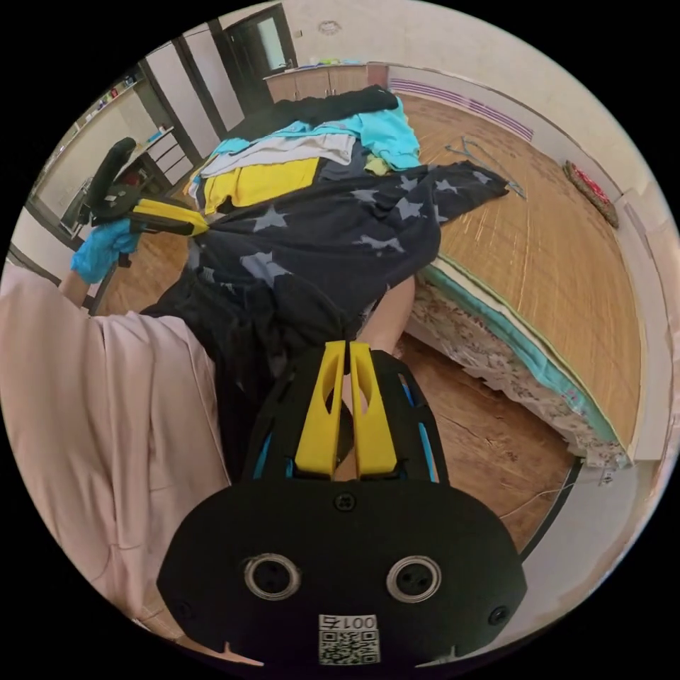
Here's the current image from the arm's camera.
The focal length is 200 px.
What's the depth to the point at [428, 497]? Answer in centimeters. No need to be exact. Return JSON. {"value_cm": 4}
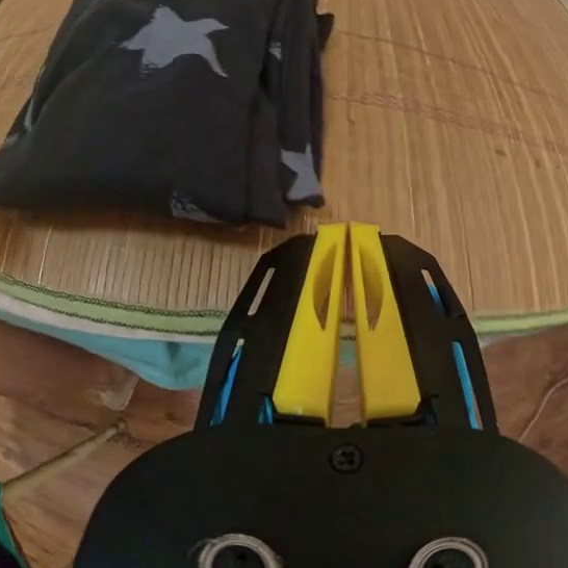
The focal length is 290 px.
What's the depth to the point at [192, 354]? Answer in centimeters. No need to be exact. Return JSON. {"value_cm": 20}
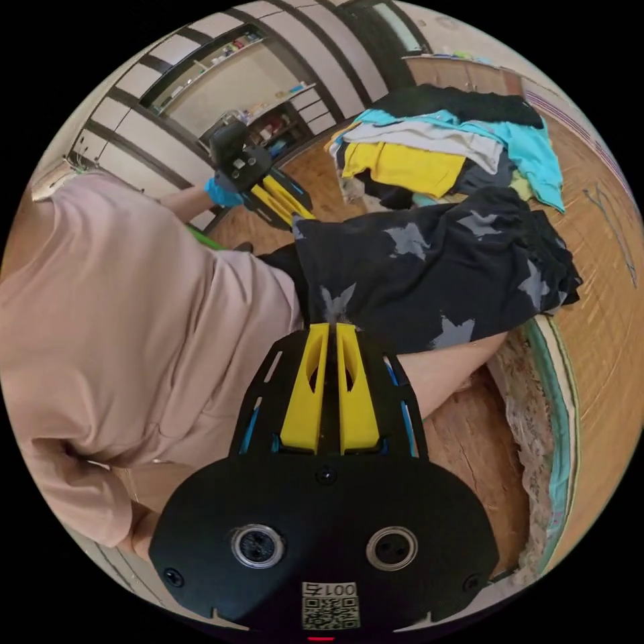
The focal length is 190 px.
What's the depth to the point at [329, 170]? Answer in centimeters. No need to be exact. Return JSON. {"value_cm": 141}
